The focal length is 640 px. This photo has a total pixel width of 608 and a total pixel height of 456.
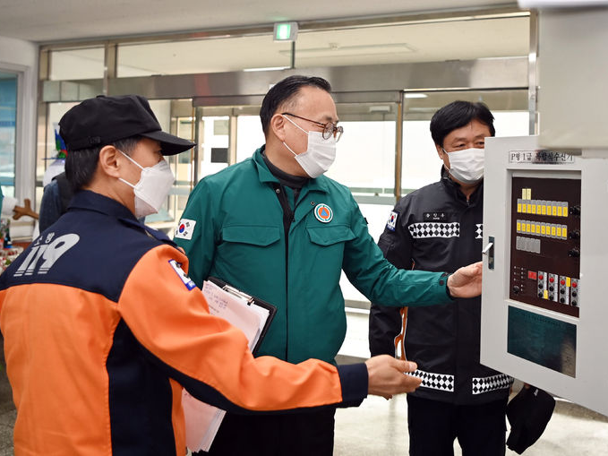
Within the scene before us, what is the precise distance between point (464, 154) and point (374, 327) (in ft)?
2.37

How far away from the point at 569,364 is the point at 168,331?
3.26 feet

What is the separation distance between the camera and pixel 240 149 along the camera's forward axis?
6205mm

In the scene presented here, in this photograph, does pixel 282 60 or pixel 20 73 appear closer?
pixel 282 60

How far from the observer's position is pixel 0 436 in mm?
3753

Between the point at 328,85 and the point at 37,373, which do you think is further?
the point at 328,85

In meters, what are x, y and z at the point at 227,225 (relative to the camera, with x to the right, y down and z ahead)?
(-0.23, -0.01, 1.92)

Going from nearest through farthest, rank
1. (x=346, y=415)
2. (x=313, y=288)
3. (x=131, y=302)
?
(x=131, y=302), (x=313, y=288), (x=346, y=415)

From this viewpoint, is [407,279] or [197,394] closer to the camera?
[197,394]

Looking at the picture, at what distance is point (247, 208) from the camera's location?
193 centimetres

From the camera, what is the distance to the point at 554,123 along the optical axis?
91 centimetres

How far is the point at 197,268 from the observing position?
193cm

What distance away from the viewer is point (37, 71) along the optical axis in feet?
24.0

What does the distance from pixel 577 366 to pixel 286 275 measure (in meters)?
0.82

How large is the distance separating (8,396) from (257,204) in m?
3.38

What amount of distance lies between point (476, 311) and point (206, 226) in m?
0.99

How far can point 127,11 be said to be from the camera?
566cm

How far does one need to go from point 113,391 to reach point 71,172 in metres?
0.49

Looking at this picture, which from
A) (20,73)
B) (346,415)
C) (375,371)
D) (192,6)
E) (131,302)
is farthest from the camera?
(20,73)

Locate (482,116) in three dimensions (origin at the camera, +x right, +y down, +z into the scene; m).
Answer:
(0.66, -0.41, 2.37)

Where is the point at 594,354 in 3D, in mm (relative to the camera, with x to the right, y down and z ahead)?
(675, 294, 1485)

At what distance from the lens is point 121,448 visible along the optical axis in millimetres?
1222

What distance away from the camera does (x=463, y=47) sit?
17.0 feet
